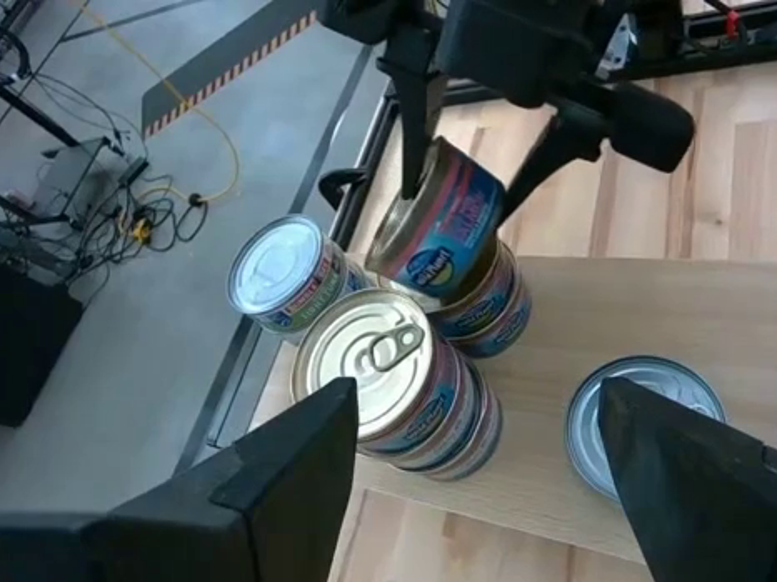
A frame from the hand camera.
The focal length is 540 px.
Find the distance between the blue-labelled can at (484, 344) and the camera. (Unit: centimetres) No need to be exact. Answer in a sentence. Measured from the camera, the blue-labelled can at (484, 344) is 37 centimetres away.
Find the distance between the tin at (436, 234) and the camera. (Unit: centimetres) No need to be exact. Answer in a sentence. Measured from the camera, the tin at (436, 234) is 28 centimetres away.
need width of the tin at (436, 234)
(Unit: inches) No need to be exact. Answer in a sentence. The breadth of the tin at (436, 234) is about 2 inches.
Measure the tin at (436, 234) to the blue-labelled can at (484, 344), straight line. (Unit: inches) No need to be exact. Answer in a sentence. From the tin at (436, 234) to the blue-labelled can at (484, 344) it is 4 inches.
